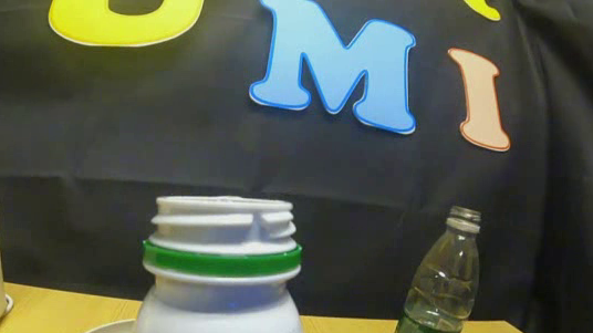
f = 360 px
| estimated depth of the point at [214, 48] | 586 millimeters |
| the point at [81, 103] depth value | 501 millimeters |
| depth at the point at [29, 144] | 465 millimeters |
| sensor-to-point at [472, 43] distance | 833 millimeters |
